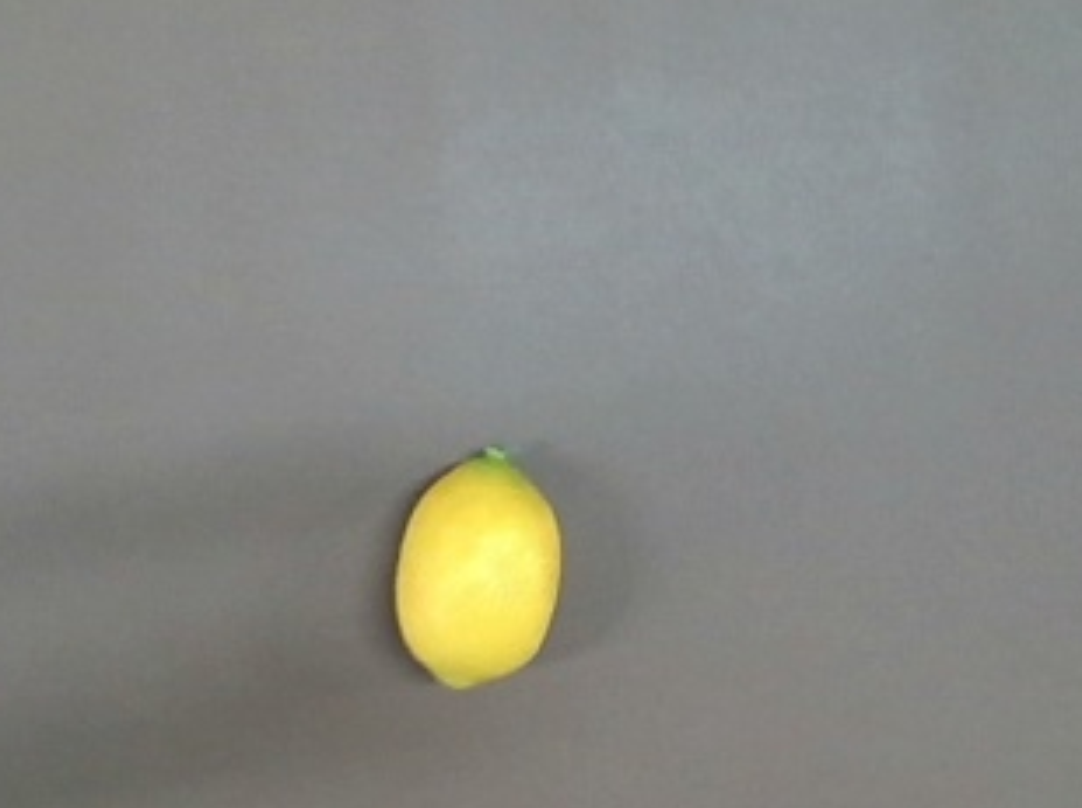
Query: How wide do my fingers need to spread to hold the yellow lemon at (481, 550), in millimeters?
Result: I'd say 61 millimeters.
